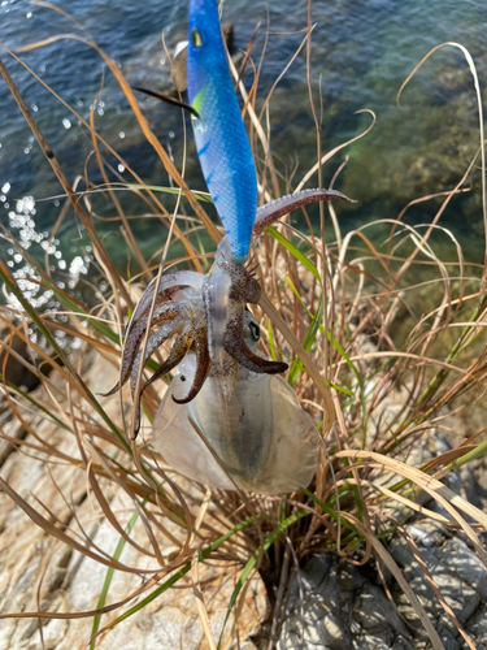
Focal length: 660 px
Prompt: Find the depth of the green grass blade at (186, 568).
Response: 43.6cm

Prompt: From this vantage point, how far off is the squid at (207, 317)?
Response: 31.4cm

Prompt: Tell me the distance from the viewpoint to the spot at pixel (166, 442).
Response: 43.3cm

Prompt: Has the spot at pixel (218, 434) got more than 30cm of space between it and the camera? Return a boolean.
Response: true

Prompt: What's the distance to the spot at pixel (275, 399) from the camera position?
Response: 39.4cm

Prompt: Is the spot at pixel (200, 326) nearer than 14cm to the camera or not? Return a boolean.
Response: false

